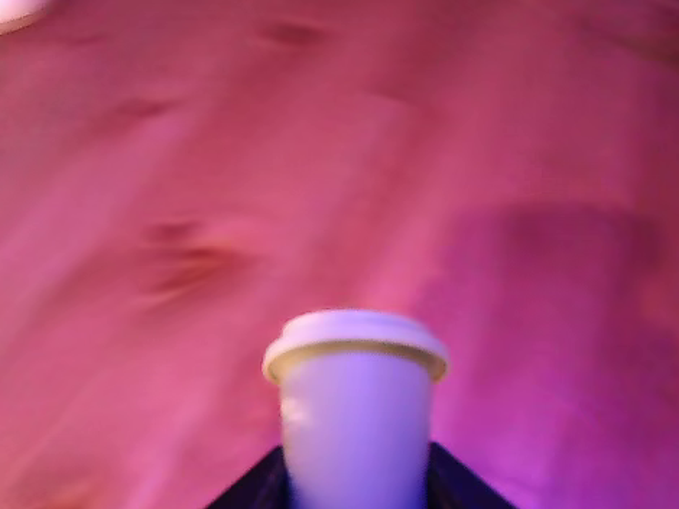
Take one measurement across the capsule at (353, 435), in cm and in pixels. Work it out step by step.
Physical size ≈ 2.8 cm
Opposite edges: (282, 435), (429, 435)
Size in the image = 429 - 282 = 147 px
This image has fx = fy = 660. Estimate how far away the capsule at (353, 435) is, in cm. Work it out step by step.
Depth = focal length × physical size / size in the image = 660 × 2.8 / 147 = 12.6 cm
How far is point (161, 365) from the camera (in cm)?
28.6
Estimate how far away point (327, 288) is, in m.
0.304
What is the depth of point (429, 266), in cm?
30.6
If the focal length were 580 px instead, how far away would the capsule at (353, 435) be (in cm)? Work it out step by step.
Depth = focal length × physical size / size in the image = 580 × 2.8 / 147 = 11.0 cm
